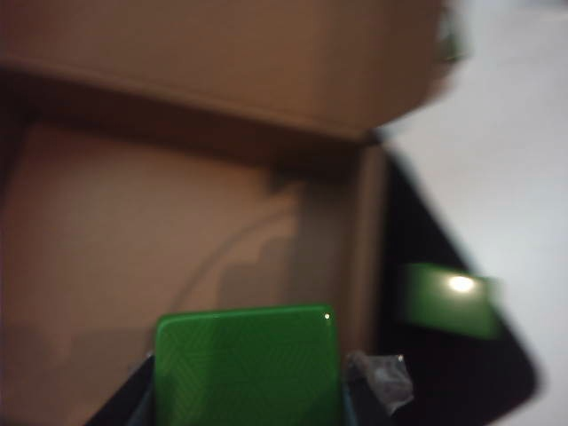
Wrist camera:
**Question:** Is the spot at (71, 76) at a shallower depth than the spot at (535, 260)? Return a boolean.
**Answer:** True

**Question:** What is the distance between the spot at (148, 396) and the spot at (535, 260), measured point to point, in m? Round it.
**Answer:** 0.24

**Question:** Which lies at the greater depth: the spot at (63, 347) or the spot at (176, 149)?
**Answer:** spot at (176, 149)

